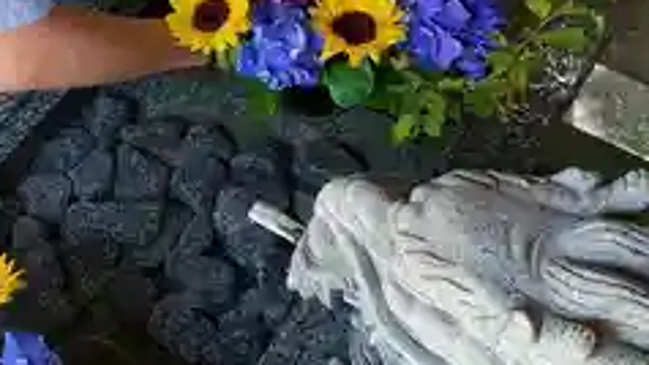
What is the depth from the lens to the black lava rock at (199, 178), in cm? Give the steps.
Opposite edges: (172, 178), (226, 178)
Real span parallel to the image plane ≈ 8.2 cm
Span in pixels = 226 − 172 = 54 px
Focal length ≈ 1370 px
Depth = focal length × real span / span in pixels = 1370 × 8.2 / 54 = 208.0 cm
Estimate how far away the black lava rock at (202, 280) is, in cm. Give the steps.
Opposite edges: (169, 280), (237, 280)
Real span parallel to the image plane ≈ 9.7 cm
Span in pixels = 237 − 169 = 68 px
Depth = focal length × real span / span in pixels = 1370 × 9.7 / 68 = 195.4 cm
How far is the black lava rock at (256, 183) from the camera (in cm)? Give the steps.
Opposite edges: (229, 179), (286, 179)
Real span parallel to the image plane ≈ 8.7 cm
Span in pixels = 286 − 229 = 57 px
Depth = focal length × real span / span in pixels = 1370 × 8.7 / 57 = 209.1 cm
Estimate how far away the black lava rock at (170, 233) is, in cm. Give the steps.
Opposite edges: (140, 236), (214, 236)
Real span parallel to the image plane ≈ 10.9 cm
Span in pixels = 214 − 140 = 74 px
Depth = focal length × real span / span in pixels = 1370 × 10.9 / 74 = 201.8 cm
